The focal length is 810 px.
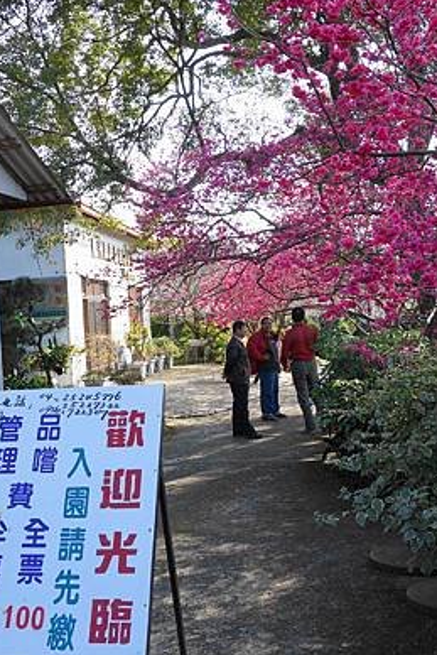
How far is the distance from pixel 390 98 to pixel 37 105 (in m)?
8.53

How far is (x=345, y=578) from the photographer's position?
5502mm

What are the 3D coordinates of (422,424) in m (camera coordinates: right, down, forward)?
(1.08, 0.51, 4.27)

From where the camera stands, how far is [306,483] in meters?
8.47

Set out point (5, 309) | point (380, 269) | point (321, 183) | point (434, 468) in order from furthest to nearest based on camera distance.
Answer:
1. point (5, 309)
2. point (321, 183)
3. point (380, 269)
4. point (434, 468)

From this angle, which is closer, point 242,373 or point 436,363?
point 436,363

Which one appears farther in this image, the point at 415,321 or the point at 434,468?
the point at 415,321

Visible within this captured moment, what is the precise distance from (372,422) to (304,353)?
21.8ft

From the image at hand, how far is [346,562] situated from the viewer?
5818 mm

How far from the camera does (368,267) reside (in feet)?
16.8

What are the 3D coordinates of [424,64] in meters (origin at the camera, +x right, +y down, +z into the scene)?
(1.21, -1.54, 4.72)

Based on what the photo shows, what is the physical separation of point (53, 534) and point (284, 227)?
4.28 metres

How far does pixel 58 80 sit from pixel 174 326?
2199 cm

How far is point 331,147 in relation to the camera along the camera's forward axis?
6356 millimetres

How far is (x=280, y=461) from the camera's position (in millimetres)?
9755

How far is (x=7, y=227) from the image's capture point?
13973 millimetres

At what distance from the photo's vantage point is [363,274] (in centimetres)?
517

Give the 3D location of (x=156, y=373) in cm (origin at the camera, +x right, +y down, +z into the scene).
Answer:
(-202, 150, 2620)

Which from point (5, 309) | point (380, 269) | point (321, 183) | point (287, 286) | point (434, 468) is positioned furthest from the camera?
point (5, 309)

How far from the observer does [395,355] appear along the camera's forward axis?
591cm

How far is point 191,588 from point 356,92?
343cm

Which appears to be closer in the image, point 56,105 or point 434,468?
point 434,468

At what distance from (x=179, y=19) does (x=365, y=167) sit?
25.4 feet
